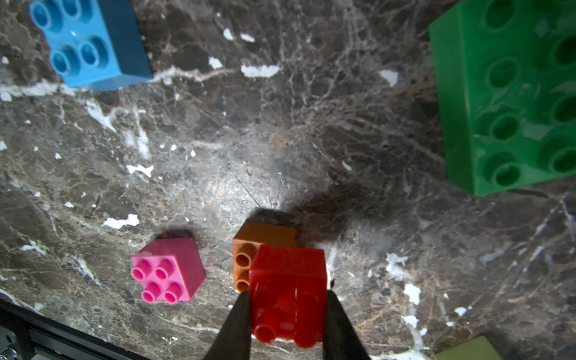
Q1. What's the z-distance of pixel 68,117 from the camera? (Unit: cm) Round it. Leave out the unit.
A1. 12

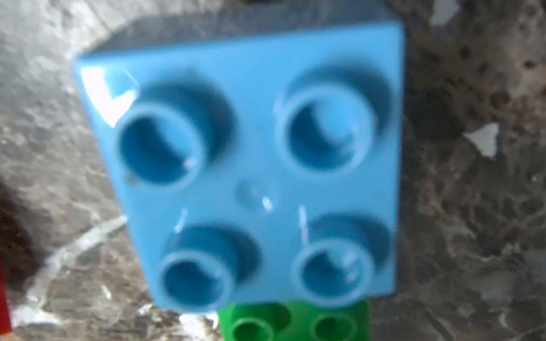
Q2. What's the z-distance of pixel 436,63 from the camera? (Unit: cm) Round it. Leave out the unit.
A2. 8

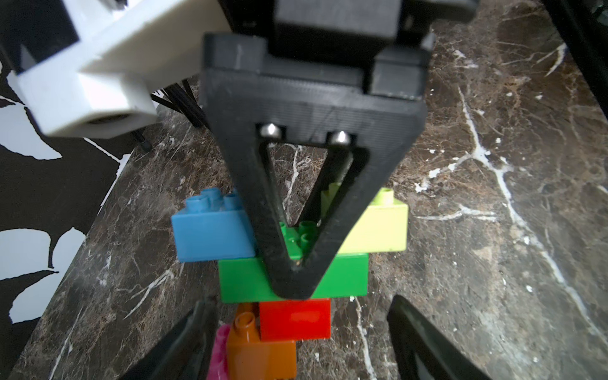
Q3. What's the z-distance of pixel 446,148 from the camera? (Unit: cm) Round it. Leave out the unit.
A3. 26

